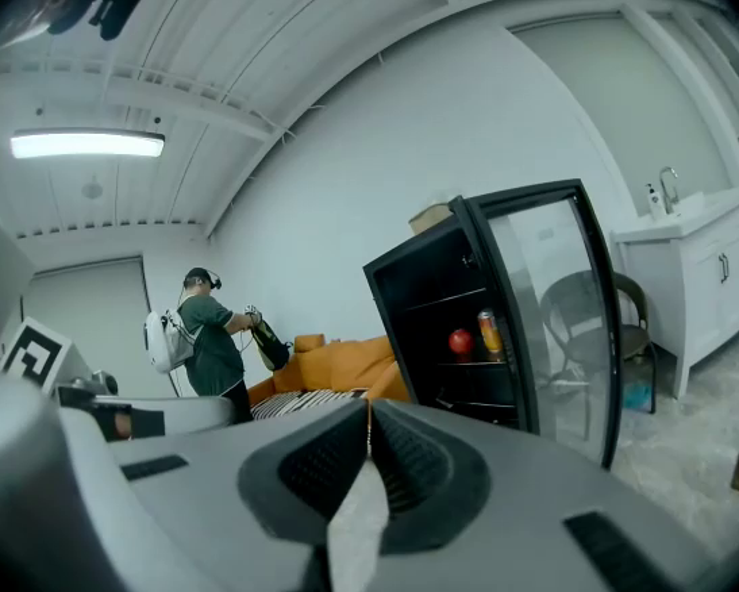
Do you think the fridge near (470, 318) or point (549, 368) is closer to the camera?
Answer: point (549, 368)
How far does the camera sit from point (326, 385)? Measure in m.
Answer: 1.49 meters
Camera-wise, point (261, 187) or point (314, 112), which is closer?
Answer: point (314, 112)
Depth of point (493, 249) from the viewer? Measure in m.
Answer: 0.30 meters
